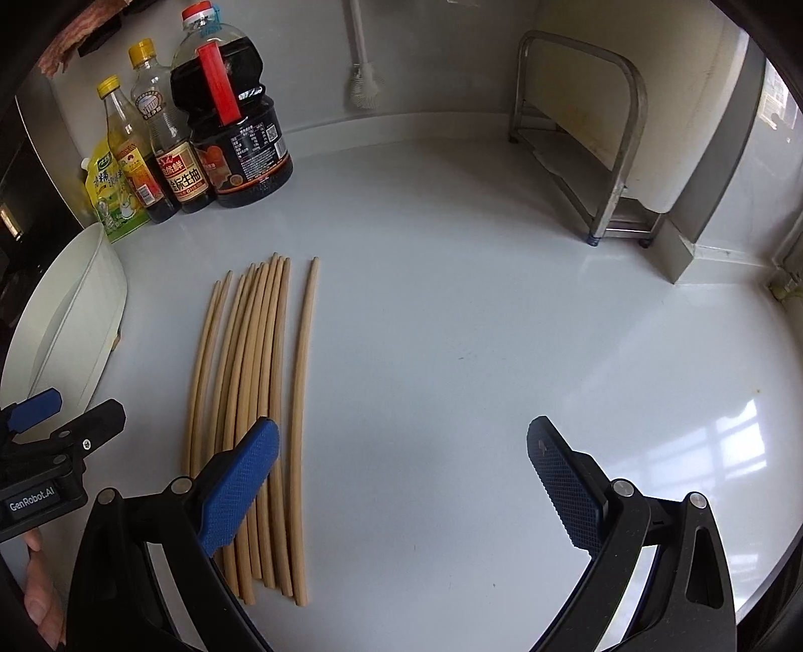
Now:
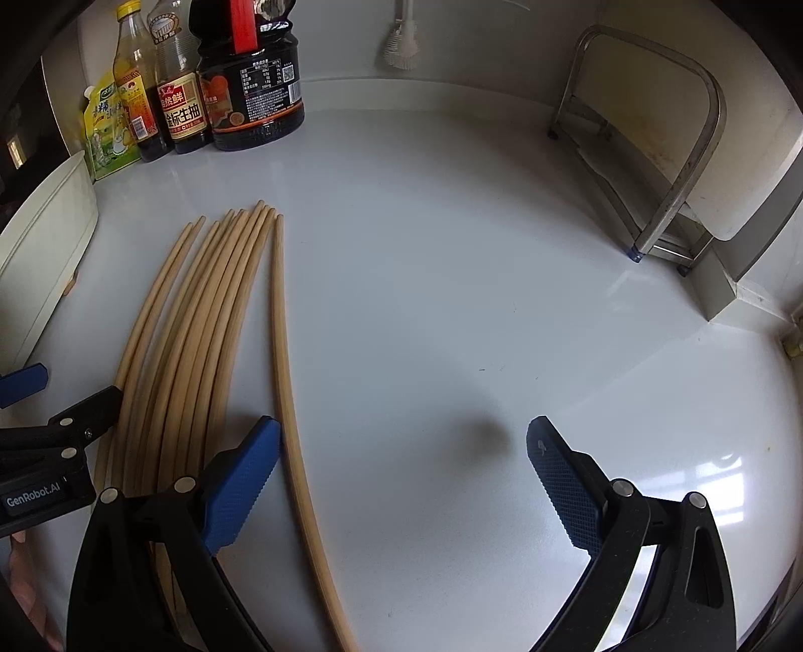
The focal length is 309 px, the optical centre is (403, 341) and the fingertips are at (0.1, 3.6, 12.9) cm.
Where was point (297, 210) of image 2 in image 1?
[306, 255]
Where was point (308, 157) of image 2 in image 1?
[305, 206]
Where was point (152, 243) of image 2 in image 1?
[188, 299]
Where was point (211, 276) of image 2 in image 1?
[251, 319]
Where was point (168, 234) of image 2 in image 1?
[200, 291]
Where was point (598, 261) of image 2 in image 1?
[563, 254]
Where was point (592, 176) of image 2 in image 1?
[549, 175]
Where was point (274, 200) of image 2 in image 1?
[286, 250]
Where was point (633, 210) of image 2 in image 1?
[586, 200]
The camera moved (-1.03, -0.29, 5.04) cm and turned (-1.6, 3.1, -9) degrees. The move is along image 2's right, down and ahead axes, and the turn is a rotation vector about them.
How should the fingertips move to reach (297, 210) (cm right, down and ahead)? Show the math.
In image 1: (306, 255)
Lens distortion: too large to triangulate
Depth ≈ 17.7 cm
Right of the camera ≈ -6.8 cm
Down from the camera ≈ -8.4 cm
From the fingertips = (right, down, depth) - fingertips = (-6.8, -8.4, 17.7) - (0.1, 3.6, 12.9) = (-6.9, -12.0, 4.8) cm
Between the fingers? no
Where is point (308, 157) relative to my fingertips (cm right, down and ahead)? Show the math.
In image 1: (305, 206)
Lens distortion: too large to triangulate
Depth ≈ 21.3 cm
Right of the camera ≈ -7.8 cm
Down from the camera ≈ -15.2 cm
From the fingertips = (right, down, depth) - fingertips = (-7.8, -15.2, 21.3) - (0.1, 3.6, 12.9) = (-7.9, -18.8, 8.4) cm
Between the fingers? no
